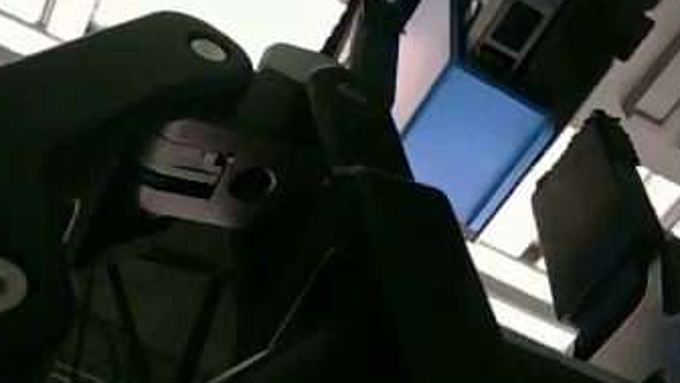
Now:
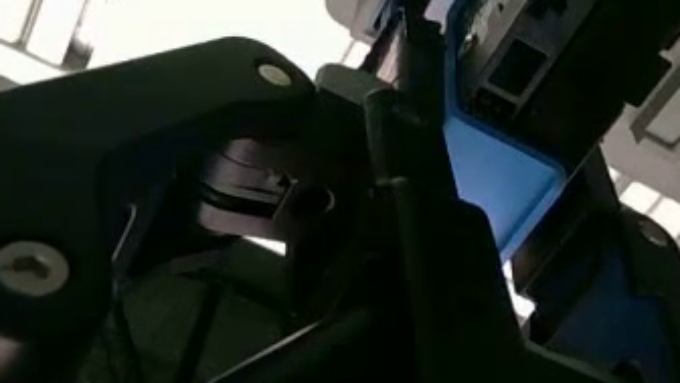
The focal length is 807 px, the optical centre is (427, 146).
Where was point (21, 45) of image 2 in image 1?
[41, 26]
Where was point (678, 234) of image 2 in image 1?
[667, 210]
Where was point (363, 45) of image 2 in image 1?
hidden
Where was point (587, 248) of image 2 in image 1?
moved
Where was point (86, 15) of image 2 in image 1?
out of view
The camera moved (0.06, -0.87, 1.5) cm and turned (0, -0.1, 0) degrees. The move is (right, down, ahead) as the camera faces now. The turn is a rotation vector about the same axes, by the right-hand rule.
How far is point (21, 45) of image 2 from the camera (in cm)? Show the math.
Same point in image 1: (41, 26)
Lens distortion: small
Without the rotation = (41, 26) rotated by (0, 0.1, 0) degrees = (43, 26)
Shift in x = 43 - 21 = 22 px
Pixels from centre = 43 - 427 = -384 px
Depth = (focal length · move right - pixels from centre · move ahead) / shift = (807 · 0.06 - (-384) · 1.5) / 22 = (48.42 - (-576)) / 22 = 624.42 / 22 = 28.4 cm
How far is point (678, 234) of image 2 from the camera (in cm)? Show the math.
Same point in image 1: (667, 210)
Lens distortion: small
Without the rotation = (667, 210) rotated by (0, 0.1, 0) degrees = (669, 210)
Shift in y = 210 - 234 = -24 px
Pixels from centre = 210 - 146 = 64 px
Depth = (focal length · move down - pixels from centre · move ahead) / shift = (807 · (-0.87) - 64 · 1.5) / (-24) = (-702.09 - 96) / (-24) = -798.09 / (-24) = 33.3 cm
